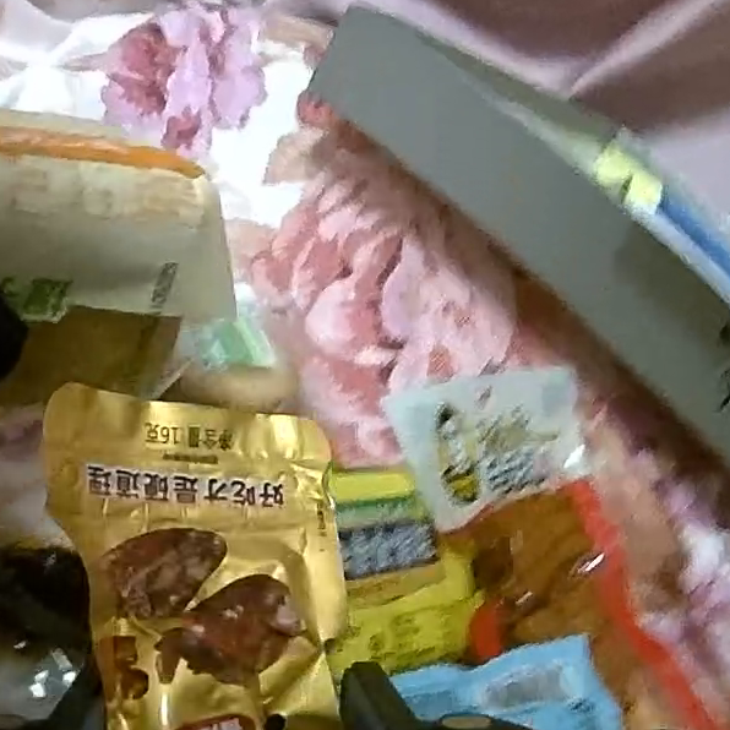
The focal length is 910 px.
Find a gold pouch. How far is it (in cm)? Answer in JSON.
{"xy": [195, 515], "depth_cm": 14.6}
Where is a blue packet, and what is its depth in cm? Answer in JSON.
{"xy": [549, 686], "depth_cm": 20.4}
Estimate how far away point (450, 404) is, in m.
0.234
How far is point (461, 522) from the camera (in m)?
0.227
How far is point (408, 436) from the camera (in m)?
0.222
